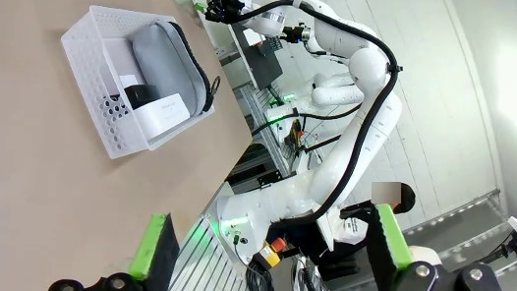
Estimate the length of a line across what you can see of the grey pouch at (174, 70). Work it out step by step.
Actual span ≈ 19.8 cm
Opposite edges: (141, 28), (206, 110)
Span in the image = √((206 − 141)² + (110 − 28)²) = 105 px
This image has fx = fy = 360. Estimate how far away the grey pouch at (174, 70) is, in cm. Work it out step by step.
Distance from the camera = focal length × actual span / span in the image = 360 × 19.8 / 105 = 67.9 cm
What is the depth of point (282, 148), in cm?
237.6
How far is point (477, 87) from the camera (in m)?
3.006
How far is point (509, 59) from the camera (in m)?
2.360
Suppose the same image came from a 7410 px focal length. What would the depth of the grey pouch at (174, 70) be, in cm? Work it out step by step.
Distance from the camera = focal length × actual span / span in the image = 7410 × 19.8 / 105 = 1397.3 cm
